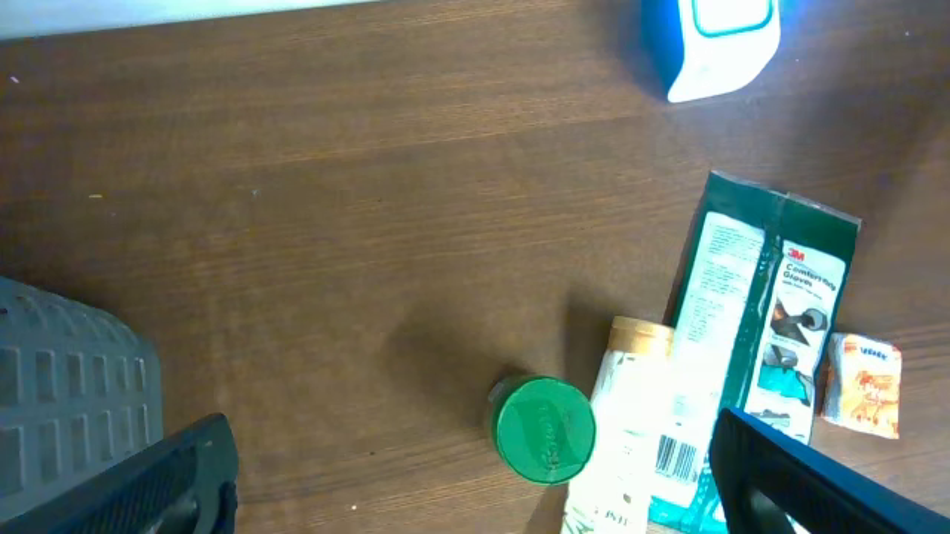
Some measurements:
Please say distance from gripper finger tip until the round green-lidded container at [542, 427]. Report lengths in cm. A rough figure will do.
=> 23 centimeters
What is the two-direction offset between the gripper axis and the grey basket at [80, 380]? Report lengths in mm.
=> left 212 millimeters; down 95 millimeters
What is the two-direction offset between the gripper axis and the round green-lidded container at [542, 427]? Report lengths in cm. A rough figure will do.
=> right 4 centimeters; down 16 centimeters
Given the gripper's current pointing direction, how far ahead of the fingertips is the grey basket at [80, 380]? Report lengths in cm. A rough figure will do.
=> 13 centimeters
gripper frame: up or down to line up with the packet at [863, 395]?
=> down
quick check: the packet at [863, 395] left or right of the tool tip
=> right
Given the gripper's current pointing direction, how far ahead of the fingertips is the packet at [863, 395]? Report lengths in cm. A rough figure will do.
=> 23 centimeters
